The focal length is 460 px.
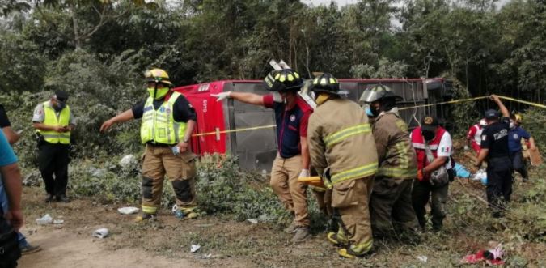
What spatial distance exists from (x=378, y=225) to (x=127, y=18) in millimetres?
12496

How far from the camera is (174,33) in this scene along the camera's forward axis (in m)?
15.4

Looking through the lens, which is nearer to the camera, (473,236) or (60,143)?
(473,236)

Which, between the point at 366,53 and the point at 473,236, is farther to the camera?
the point at 366,53

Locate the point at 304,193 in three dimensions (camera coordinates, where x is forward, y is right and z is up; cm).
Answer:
(453, 31, -58)

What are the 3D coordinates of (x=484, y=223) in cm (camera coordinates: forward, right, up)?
(495, 228, -97)

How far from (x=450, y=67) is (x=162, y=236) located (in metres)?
14.9

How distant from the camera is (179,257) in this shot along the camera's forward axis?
405 cm

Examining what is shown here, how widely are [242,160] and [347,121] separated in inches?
191

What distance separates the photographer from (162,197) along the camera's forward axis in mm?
6090

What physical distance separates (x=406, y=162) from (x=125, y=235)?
9.50ft

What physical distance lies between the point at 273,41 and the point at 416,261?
11290mm

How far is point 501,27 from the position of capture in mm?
15688

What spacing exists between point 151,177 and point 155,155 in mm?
267

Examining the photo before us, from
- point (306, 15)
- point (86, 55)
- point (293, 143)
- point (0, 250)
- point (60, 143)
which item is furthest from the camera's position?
point (306, 15)

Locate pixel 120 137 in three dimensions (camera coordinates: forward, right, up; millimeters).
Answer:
(9773, -3252, -69)

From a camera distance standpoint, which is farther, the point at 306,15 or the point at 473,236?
the point at 306,15

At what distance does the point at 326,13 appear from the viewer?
49.7 ft

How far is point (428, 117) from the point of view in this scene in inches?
194

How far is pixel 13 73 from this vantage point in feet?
43.3

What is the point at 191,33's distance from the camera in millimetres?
14820

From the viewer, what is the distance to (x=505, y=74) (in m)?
16.4

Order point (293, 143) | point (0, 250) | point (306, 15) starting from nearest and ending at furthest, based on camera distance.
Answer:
point (0, 250) < point (293, 143) < point (306, 15)
